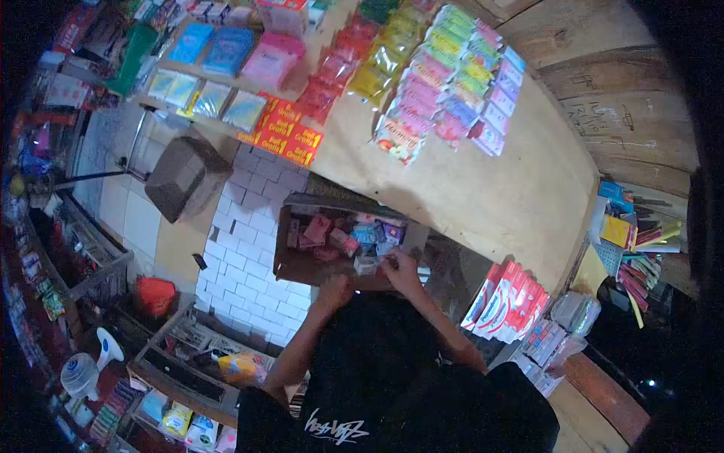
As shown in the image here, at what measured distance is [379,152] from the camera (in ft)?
1.554

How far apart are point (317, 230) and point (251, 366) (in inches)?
36.10

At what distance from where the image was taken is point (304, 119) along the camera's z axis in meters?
0.433

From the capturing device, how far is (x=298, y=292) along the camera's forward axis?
140.4 centimetres

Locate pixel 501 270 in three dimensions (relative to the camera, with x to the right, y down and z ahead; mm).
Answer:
(461, 138, 601)

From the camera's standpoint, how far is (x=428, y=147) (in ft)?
1.562

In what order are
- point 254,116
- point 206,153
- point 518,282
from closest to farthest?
point 254,116 < point 518,282 < point 206,153

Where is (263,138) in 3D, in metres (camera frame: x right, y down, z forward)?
(-0.187, -0.183, 0.435)

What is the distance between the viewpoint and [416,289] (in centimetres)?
48.9

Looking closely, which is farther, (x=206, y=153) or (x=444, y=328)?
(x=206, y=153)

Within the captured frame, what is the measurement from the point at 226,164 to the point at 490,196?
128.5cm

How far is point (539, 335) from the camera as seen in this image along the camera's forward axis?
0.669m

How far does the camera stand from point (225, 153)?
1.135m

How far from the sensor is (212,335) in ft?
3.700

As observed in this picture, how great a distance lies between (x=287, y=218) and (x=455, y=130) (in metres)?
0.567

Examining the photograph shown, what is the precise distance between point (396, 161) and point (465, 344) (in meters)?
0.418

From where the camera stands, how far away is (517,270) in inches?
22.11

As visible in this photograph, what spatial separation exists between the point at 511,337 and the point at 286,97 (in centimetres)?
94.9

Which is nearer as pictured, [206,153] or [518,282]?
[518,282]

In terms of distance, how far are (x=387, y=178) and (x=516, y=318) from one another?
2.043 ft

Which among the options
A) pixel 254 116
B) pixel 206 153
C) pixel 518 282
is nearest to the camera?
pixel 254 116

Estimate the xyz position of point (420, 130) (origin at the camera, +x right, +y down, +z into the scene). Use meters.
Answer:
(0.141, -0.197, 0.436)
